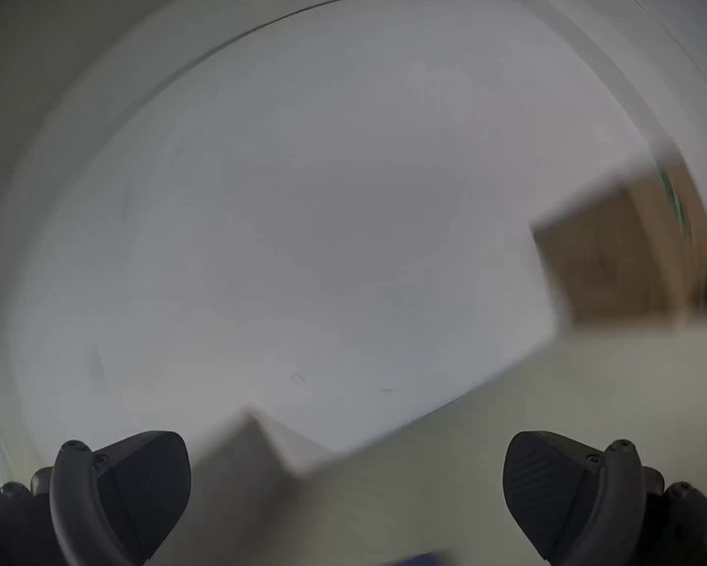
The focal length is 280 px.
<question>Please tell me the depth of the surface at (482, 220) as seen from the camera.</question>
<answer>I'd say 89.6 cm.</answer>
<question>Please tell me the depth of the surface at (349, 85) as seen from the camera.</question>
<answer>I'd say 96.3 cm.</answer>
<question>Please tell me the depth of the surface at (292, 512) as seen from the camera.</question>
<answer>I'd say 78.4 cm.</answer>
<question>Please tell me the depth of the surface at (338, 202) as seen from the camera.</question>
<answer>I'd say 97.4 cm.</answer>
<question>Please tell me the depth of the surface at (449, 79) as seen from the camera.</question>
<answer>I'd say 90.0 cm.</answer>
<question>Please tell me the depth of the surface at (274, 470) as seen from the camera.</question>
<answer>I'd say 95.3 cm.</answer>
